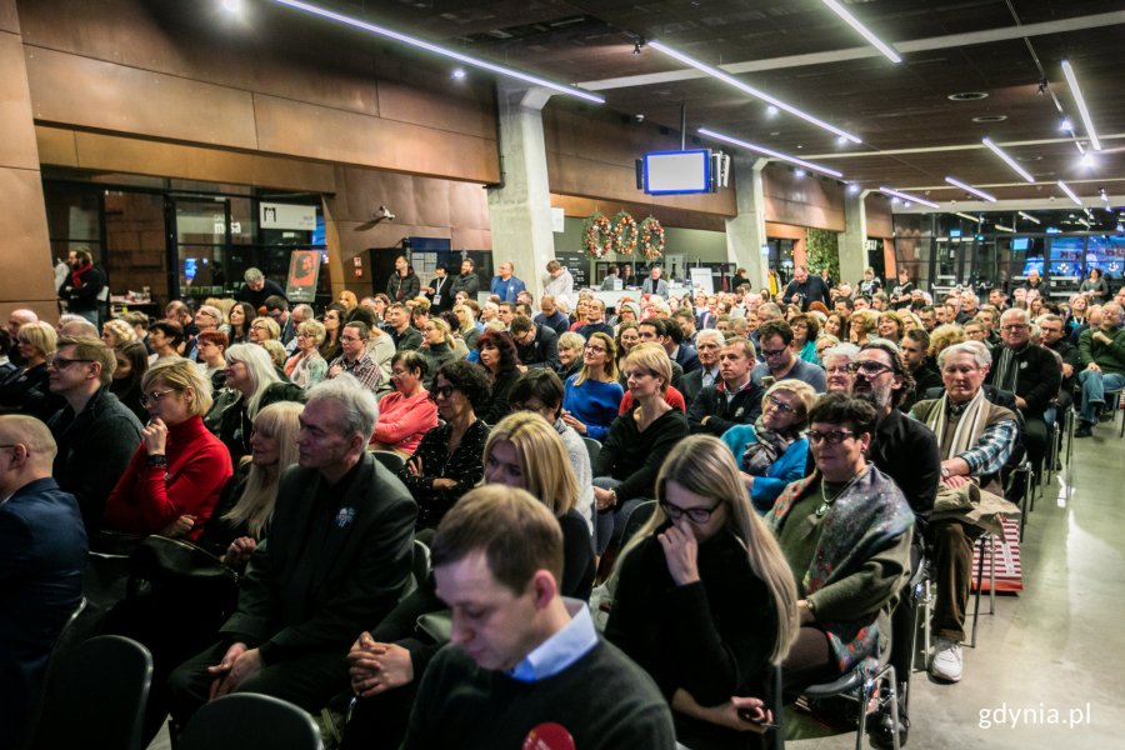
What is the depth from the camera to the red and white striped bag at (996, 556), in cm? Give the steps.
Edge pixels: (1007, 519), (1007, 593)
True size parallel to the image plane ≈ 40.2 cm
Size in pixels = 593 - 519 = 74 px
Focal length ≈ 860 px
Depth = focal length × true size / size in pixels = 860 × 40.2 / 74 = 467.2 cm
